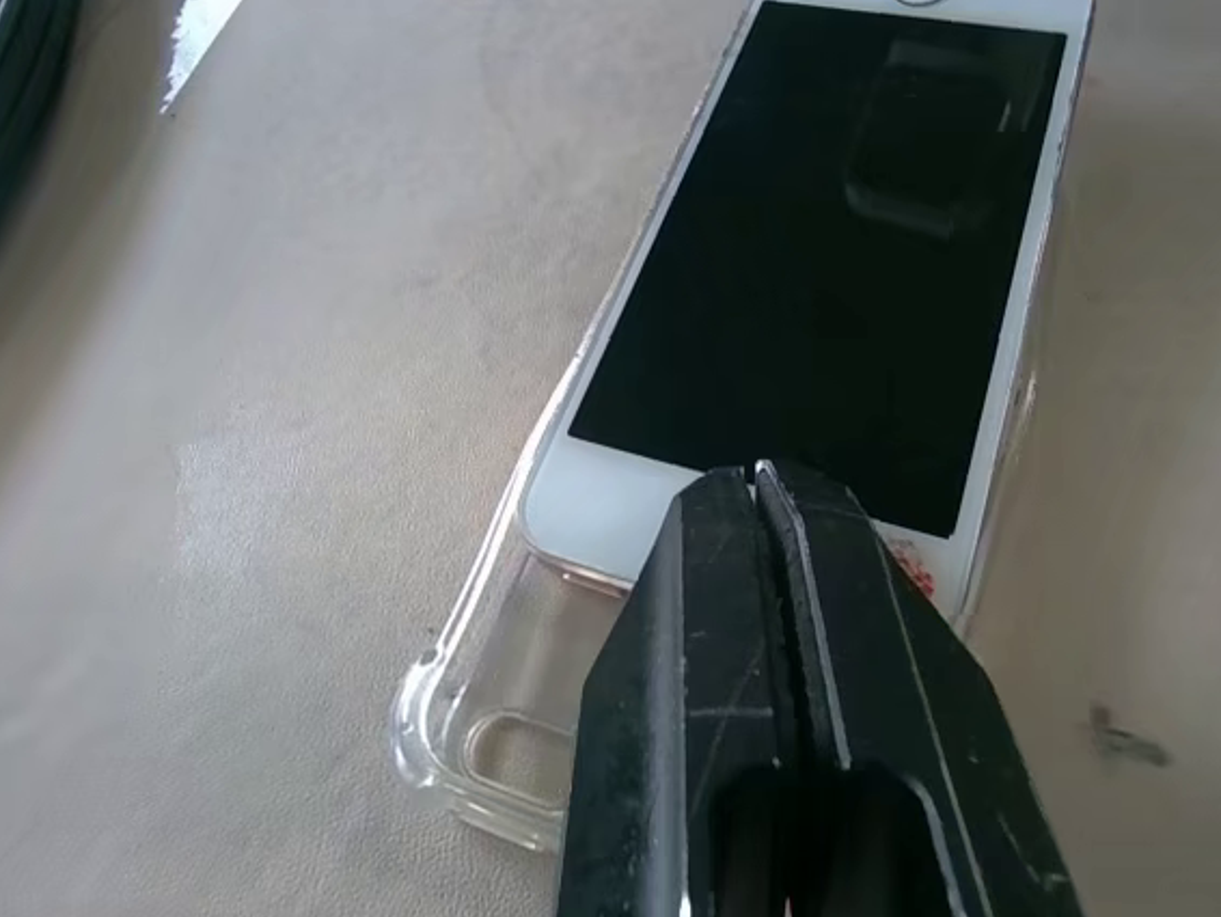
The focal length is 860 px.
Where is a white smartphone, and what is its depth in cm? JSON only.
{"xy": [818, 303], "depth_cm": 11.7}
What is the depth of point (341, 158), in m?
0.160
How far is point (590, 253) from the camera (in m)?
0.139
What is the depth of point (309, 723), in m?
0.103
